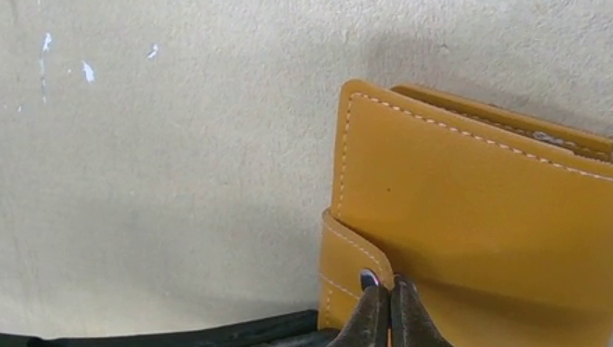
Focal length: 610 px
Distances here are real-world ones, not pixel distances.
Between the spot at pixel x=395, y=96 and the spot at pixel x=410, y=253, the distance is 1.6 in.
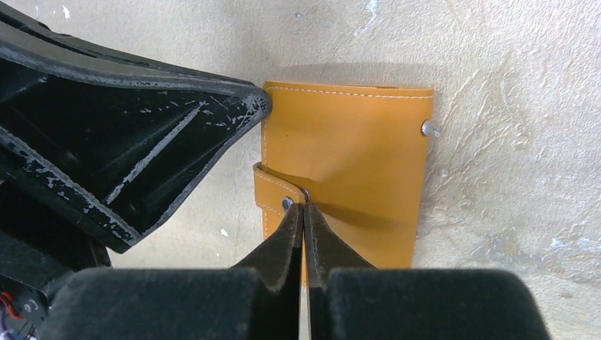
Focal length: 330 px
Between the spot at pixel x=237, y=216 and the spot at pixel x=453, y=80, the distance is 5.6 in.
